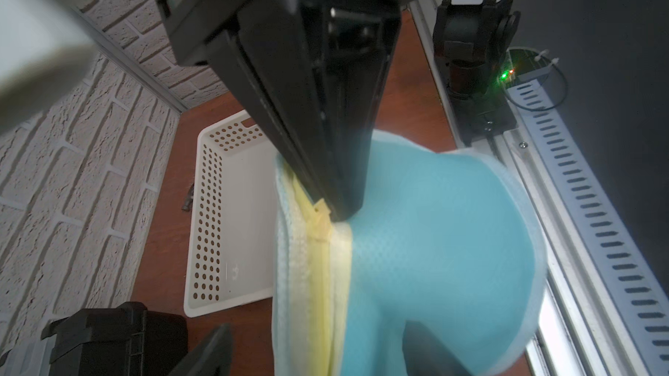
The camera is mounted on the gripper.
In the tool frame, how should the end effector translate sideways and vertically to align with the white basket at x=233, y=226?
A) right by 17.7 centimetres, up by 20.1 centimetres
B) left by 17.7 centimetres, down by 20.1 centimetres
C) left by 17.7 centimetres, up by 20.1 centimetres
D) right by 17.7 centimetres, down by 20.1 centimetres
B

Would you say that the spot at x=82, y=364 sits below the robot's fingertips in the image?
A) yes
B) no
A

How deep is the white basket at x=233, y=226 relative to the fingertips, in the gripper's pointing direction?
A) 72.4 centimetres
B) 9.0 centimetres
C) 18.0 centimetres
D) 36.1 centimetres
D

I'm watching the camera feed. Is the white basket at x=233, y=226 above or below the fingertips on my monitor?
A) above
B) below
A

